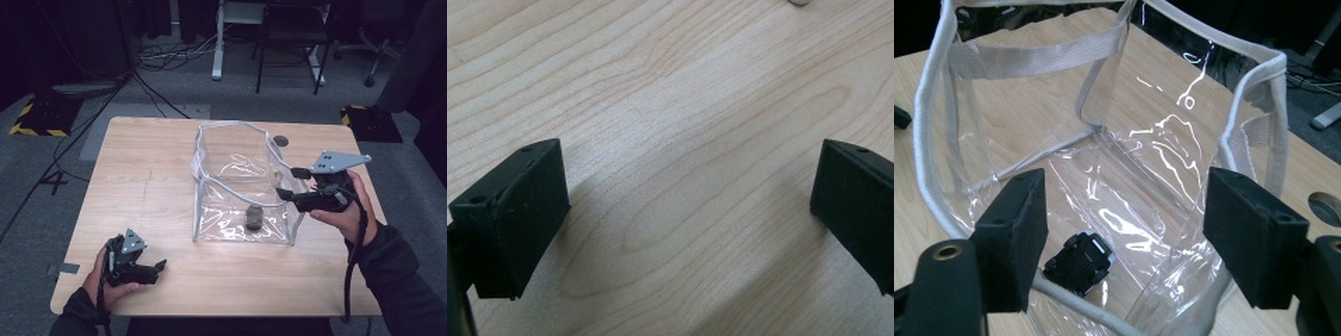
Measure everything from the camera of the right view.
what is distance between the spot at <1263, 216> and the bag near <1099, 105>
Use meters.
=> 0.288 meters
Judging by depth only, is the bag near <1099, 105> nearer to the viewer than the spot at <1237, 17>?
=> Yes
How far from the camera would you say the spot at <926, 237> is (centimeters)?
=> 28.4 centimeters
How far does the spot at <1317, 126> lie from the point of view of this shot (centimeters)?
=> 142.9 centimeters
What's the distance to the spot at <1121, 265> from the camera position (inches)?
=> 11.6 inches
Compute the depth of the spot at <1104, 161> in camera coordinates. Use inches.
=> 14.6 inches
